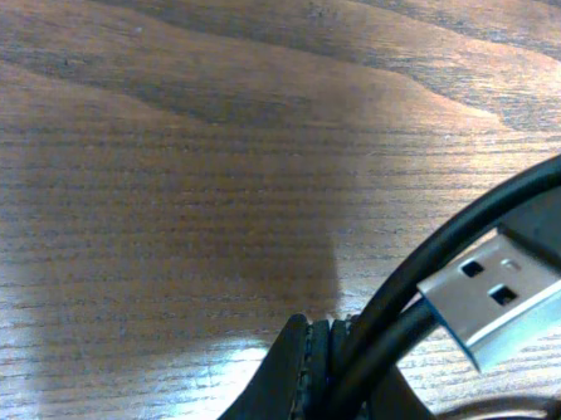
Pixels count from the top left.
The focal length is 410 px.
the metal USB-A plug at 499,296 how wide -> 1.9 cm
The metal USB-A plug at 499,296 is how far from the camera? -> 6.6 cm
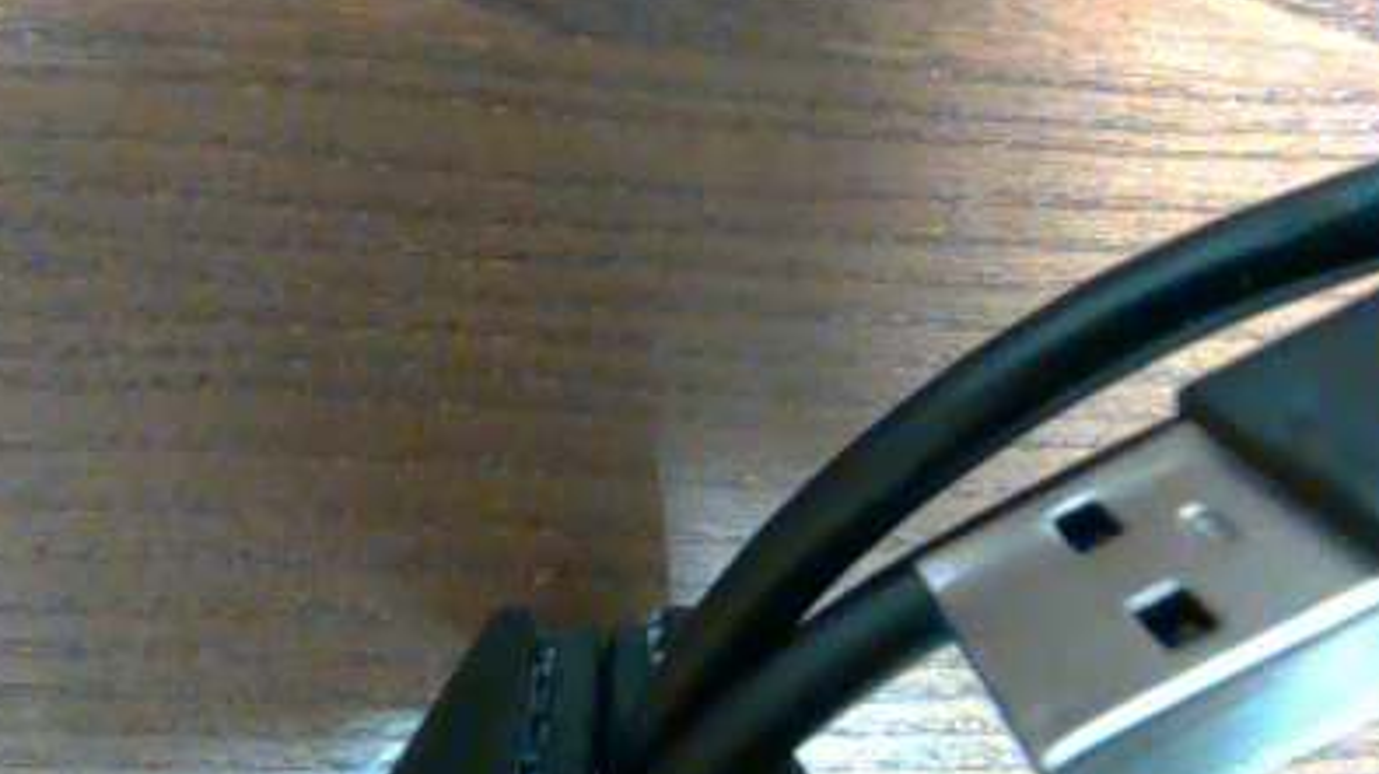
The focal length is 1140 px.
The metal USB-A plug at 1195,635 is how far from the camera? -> 5.8 cm
